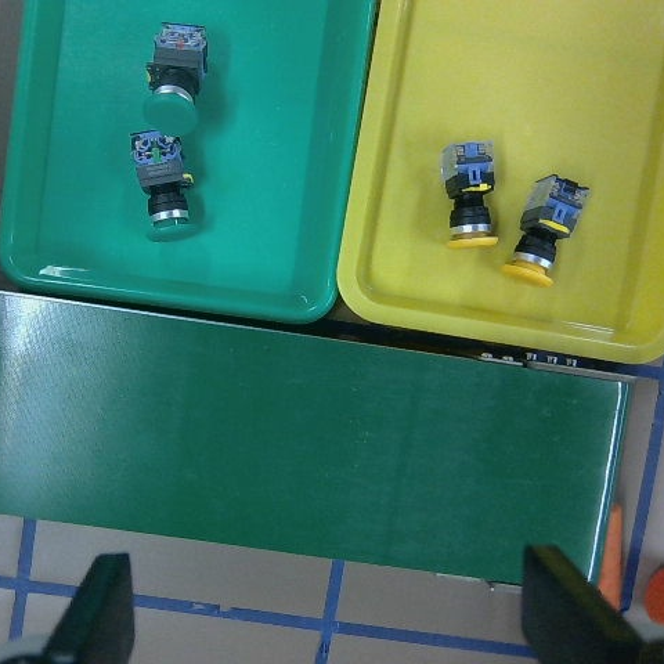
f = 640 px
To point straight at the green tray at column 267, row 152, the robot's hand shifts in its camera picture up.
The horizontal offset in the image from the tool tip to the green tray at column 267, row 152 is 1.9cm to the left.
Depth-wise, along the approach, the green tray at column 267, row 152 lies in front of the fingers by 35.7cm.
